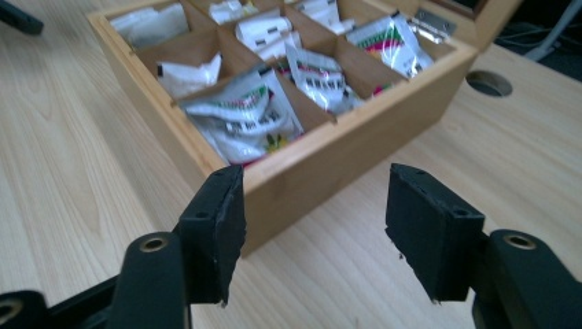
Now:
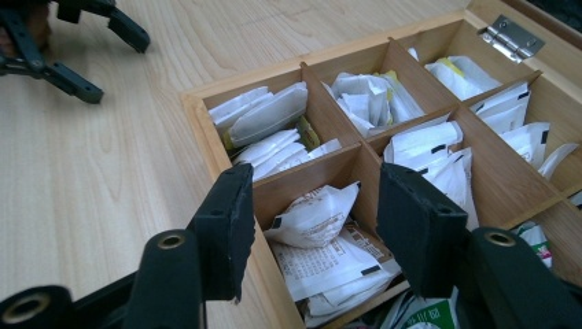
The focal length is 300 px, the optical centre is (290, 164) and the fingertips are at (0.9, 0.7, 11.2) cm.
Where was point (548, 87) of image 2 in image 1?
out of view
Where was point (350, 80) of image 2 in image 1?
[217, 7]
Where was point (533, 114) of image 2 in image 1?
[345, 16]
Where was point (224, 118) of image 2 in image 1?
[122, 26]
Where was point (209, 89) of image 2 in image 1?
[108, 11]
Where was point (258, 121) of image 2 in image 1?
[151, 33]
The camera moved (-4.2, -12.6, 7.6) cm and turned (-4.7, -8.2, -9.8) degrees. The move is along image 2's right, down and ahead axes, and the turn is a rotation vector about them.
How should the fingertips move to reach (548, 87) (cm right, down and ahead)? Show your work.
Match in image 1: out of view, so can't triangulate
Depth ≈ 19.1 cm
Right of the camera ≈ 16.6 cm
Down from the camera ≈ -5.0 cm
Offset = (right, down, depth) - fingertips = (16.6, -5.0, 19.1) - (0.9, 0.7, 11.2) = (15.7, -5.7, 7.9) cm
Between the fingers? no
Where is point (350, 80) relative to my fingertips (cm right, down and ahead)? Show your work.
Match in image 1: (217, 7)
Lens distortion: small
With the camera's turn undone = (217, 7) rotated by (4.7, 8.2, 9.8) degrees = (289, -29)
Disparity in y = -29 - 80 = -109 px
Pixels from centre = -29 - 164 = -193 px
Depth = (focal length · move down - pixels from centre · move ahead) / disparity = (300 · (-12.6) - (-193) · 7.6) / (-109) = (-3780 - (-1466.8)) / (-109) = -2313.2 / (-109) = 21.2 cm
Right of the camera = (x - centre x) · depth / focal length = (350 - 290) · 21.2 / 300 = 4.2 cm
Down from the camera = (y - centre y) · depth / focal length = (80 - 164) · 21.2 / 300 = -5.9 cm
Offset = (right, down, depth) - fingertips = (4.2, -5.9, 21.2) - (0.9, 0.7, 11.2) = (3.3, -6.6, 10.0) cm
Between the fingers? no
